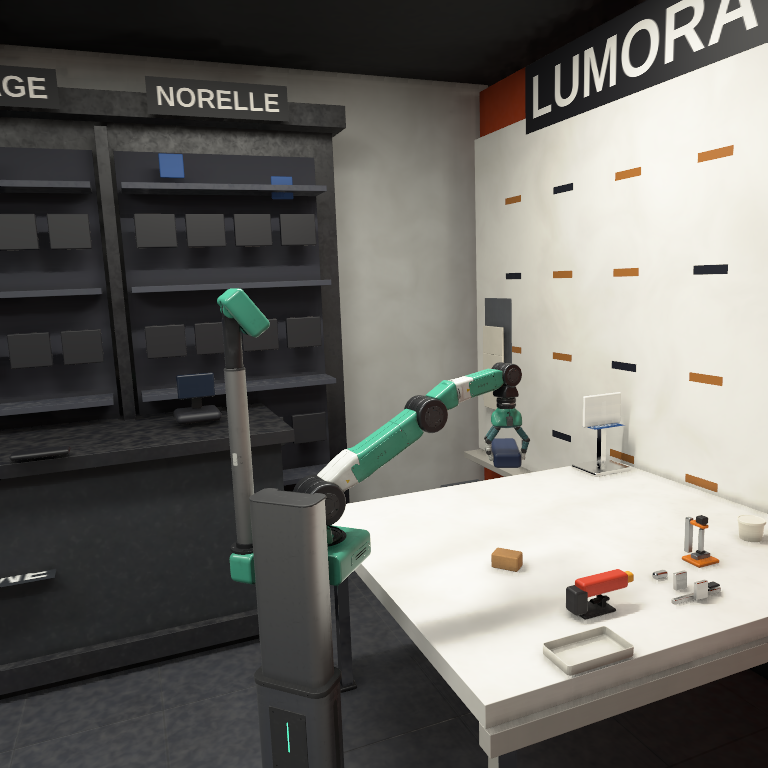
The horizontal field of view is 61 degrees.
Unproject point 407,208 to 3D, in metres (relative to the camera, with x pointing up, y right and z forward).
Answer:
(1.194, 0.160, 4.402)

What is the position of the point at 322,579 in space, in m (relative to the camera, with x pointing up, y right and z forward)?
(-0.476, -0.150, 1.575)

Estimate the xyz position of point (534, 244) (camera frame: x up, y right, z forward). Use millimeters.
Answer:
(802, 866, 3721)

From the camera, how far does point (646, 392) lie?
3.019 m

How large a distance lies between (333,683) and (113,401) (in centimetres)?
224.4

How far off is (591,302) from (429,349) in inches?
59.03

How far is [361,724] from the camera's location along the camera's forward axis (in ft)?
8.455

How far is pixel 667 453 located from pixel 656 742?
1178 millimetres

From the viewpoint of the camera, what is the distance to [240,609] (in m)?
3.171

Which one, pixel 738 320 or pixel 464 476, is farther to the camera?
pixel 464 476

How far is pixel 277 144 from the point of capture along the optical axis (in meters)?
3.676

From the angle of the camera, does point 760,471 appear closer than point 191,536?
Yes

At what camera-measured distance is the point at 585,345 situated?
3390 millimetres

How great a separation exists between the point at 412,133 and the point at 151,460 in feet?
9.089

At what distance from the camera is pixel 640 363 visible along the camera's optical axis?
3037 mm

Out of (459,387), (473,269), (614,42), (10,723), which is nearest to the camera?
(459,387)

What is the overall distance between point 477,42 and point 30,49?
2442 millimetres

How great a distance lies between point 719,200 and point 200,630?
9.645 ft

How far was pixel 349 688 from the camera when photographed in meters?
2.784

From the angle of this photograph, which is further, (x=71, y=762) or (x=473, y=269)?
(x=473, y=269)

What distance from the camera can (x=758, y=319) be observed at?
8.037 feet

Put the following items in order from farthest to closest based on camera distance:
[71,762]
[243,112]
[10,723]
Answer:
[243,112]
[10,723]
[71,762]

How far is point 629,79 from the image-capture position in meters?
2.935
